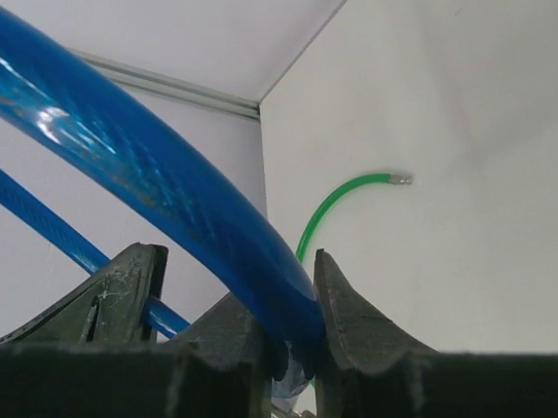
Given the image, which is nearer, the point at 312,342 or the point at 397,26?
the point at 312,342

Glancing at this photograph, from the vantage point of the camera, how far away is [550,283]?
345 millimetres

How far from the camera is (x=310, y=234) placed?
0.66 meters

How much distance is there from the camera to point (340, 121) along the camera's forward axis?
640mm

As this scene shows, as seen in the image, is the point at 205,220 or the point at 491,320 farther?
the point at 491,320

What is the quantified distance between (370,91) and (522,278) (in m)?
0.32

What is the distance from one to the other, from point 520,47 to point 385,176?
0.20 meters

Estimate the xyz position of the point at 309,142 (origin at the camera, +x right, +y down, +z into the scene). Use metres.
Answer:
(0.050, -0.106, 0.707)

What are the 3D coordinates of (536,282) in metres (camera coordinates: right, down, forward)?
(0.214, 0.062, 0.355)

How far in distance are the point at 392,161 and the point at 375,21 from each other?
0.701 ft

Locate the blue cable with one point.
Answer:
(171, 183)

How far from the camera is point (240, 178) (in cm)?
88.2

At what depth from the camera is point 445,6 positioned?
489 millimetres

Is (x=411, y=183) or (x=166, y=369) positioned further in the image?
(x=411, y=183)

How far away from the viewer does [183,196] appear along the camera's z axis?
0.07m

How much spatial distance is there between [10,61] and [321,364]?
0.07 metres

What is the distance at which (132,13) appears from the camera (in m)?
0.71

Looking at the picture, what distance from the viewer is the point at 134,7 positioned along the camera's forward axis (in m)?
0.70
